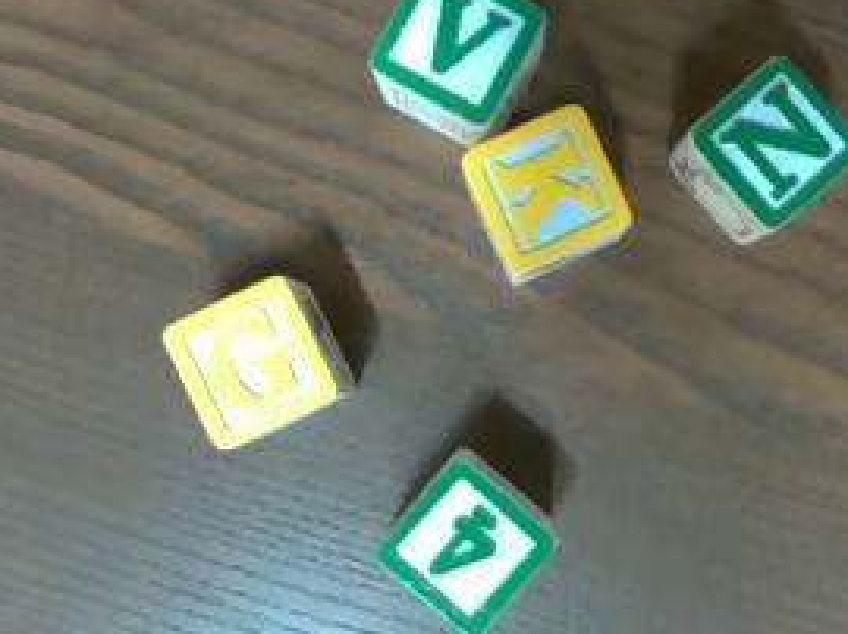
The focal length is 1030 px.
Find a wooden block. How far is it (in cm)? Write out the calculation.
Position in the image: (774, 149)
Edges: (703, 208), (825, 100)
Apparent size = sqrt((825 - 703)**2 + (208 - 100)**2) = 163 px
Physical size ~ 3.7 cm
Distance from the camera = focal length * physical size / apparent size = 1030 * 3.7 / 163 = 23.4 cm
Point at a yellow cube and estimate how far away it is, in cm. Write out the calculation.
Position in the image: (535, 171)
Edges: (517, 130), (576, 259)
Apparent size = sqrt((576 - 517)**2 + (259 - 130)**2) = 142 px
Physical size ~ 3.1 cm
Distance from the camera = focal length * physical size / apparent size = 1030 * 3.1 / 142 = 22.5 cm
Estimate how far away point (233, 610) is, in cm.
25.5
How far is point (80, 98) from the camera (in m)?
0.252
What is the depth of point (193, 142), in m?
0.253
